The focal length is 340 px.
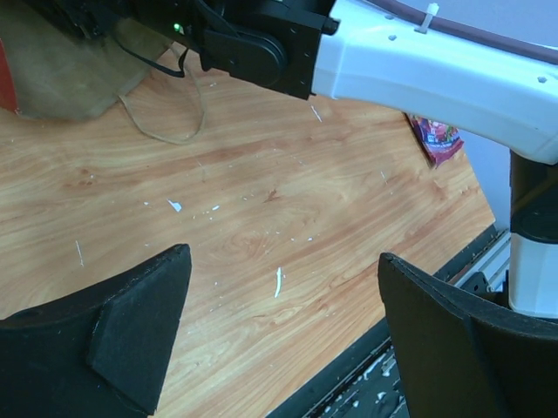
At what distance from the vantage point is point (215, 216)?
359 millimetres

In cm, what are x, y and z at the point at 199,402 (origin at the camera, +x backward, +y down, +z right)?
(-30.2, 17.1, -7.6)

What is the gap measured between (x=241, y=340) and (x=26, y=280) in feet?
0.62

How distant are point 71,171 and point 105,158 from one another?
0.100 feet

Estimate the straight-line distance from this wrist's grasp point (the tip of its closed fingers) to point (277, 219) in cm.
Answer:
25.4

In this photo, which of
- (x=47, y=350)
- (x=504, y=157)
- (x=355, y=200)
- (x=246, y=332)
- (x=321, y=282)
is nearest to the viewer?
(x=47, y=350)

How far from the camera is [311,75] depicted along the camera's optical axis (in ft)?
0.77

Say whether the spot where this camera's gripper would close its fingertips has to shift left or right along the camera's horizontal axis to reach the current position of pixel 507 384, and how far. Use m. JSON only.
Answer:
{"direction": "right", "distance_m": 0.042}

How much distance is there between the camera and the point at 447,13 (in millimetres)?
695

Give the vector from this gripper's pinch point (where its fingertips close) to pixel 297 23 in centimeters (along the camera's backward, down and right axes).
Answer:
(-5.7, -13.4, 0.9)

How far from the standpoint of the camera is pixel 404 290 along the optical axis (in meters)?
0.11

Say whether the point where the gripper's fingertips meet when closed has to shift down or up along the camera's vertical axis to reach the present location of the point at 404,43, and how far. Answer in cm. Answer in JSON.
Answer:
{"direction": "up", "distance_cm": 12.2}

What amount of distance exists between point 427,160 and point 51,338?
25.53 inches

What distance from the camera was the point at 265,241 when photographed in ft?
1.26

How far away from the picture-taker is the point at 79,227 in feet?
0.94

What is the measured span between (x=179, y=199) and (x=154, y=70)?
0.477 ft

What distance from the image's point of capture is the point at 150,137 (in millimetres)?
342

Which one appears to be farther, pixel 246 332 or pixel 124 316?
pixel 246 332

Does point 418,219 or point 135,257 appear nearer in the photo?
point 135,257

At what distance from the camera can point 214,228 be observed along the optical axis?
355 millimetres

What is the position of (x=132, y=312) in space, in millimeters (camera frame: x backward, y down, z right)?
(-93, 28, -42)

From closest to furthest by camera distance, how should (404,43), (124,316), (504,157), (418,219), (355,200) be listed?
(124,316)
(404,43)
(355,200)
(418,219)
(504,157)

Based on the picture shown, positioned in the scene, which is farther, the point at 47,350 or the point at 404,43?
the point at 404,43

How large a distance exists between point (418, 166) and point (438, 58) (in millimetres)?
421

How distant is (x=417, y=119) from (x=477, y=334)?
1.960 feet

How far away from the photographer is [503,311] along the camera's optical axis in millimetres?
82

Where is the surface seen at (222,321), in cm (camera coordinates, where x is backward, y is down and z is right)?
(-33.3, 10.8, -6.1)
